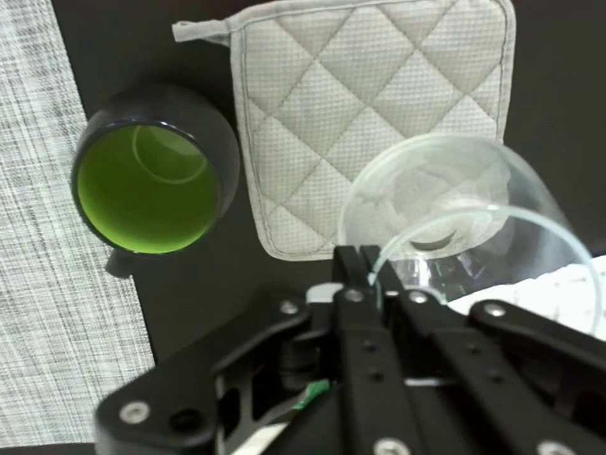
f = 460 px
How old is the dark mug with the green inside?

I can't tell from the photo.

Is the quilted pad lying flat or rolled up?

The quilted pad is lying flat.

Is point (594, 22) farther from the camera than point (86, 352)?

No.

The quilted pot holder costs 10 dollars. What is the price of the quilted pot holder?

10 dollars

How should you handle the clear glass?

Grip it gently; it could break.

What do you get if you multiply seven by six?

Forty-two

